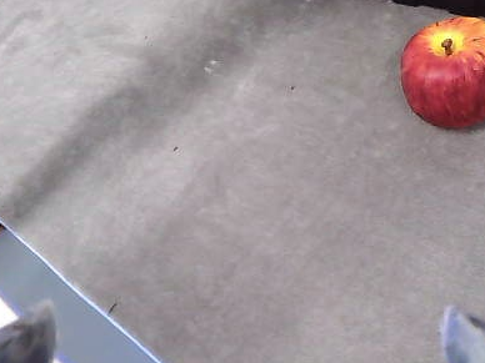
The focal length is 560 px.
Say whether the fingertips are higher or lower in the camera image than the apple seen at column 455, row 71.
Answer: lower
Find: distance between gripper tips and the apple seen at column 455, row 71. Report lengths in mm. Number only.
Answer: 298
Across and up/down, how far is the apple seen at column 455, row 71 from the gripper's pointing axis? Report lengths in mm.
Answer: 134 right, 25 up
